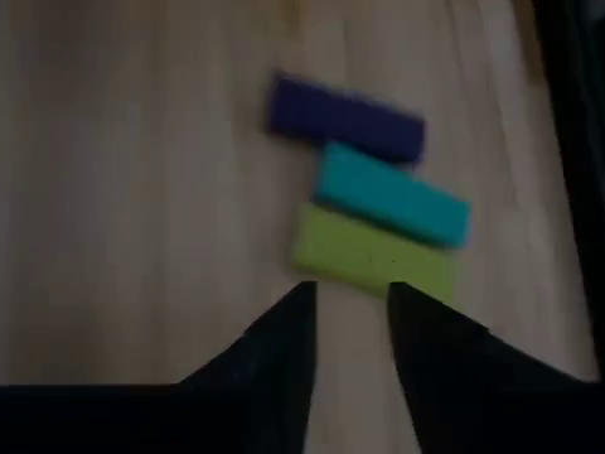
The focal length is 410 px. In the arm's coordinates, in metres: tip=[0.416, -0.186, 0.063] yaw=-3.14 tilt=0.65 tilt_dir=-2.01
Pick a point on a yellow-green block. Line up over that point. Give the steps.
Yellow-green block: pixel (345, 250)
Where the gripper would land: (289, 306)
Gap right in the picture ≈ 0.019 m
Gap up in the picture ≈ 0.023 m
Picture right, in the arm's axes = (cos(yaw), sin(yaw)) = (cos(-3.14), sin(-3.14)) = (-1.000, -0.002)
Picture up, in the arm's axes = (-sin(yaw), cos(yaw)) = (0.002, -1.000)
Move = gap right × picture right + gap up × picture up = 0.019 × (-1.000, -0.002) + 0.023 × (0.002, -1.000) = (-0.019, -0.023) m
New position = tip + move = (0.416, -0.186) + (-0.019, -0.023) = (0.397, -0.209) m
Distance to move = √((-0.019)² + (-0.023)²) = 0.030 m
Lined up to begin with (within 0.02 m)? 0.030 ≥ 0.02, so no
